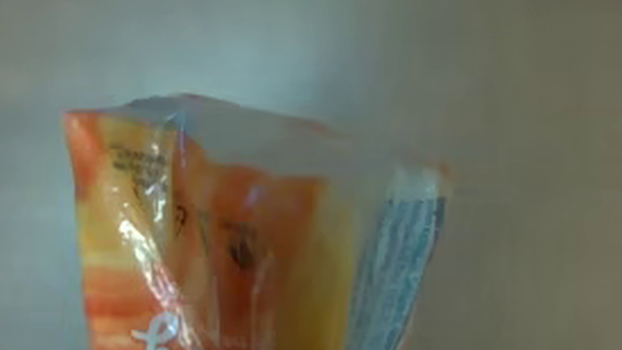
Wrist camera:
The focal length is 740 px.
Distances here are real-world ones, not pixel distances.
What is the direct line distance between the spot at pixel (387, 109) and the spot at pixel (532, 202)? Roughly is fine. Reply in plain English. It's about 81 millimetres.
Would you say the spot at pixel (408, 68) sits under 100 millimetres away from the camera? No.
how far apart the spot at pixel (602, 150) and the spot at pixel (433, 77)
Roughly is fine. Reply in plain English. My estimate is 88 millimetres.
What's the camera depth reading for the spot at pixel (433, 77)? Roughly is fine. Reply in plain English. Looks like 334 millimetres.
Range to the spot at pixel (602, 150)? Roughly is fine. Reply in plain English. 344 millimetres or so.
Depth reading at the spot at pixel (315, 321)? Roughly is fine. Reply in plain English. Looks like 83 millimetres.
Taking depth into account, what's the distance between the spot at pixel (580, 274) and the spot at pixel (315, 321)? Roughly is fine. Reply in plain English. 291 millimetres
